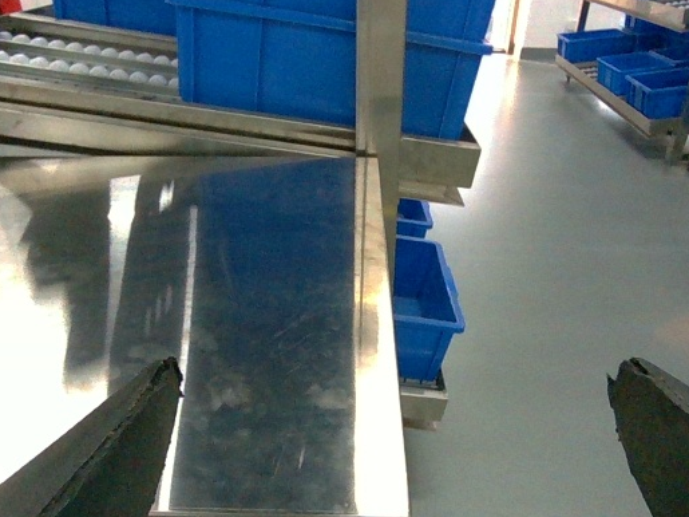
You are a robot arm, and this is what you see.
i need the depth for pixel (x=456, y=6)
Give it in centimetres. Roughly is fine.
75 cm from the camera.

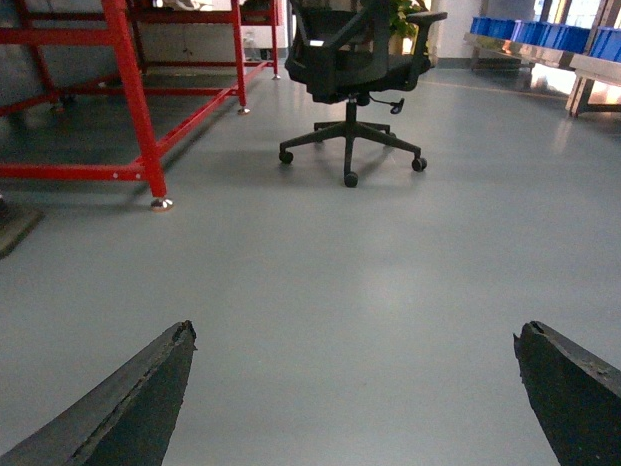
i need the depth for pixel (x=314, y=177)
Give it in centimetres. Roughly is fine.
167 cm from the camera.

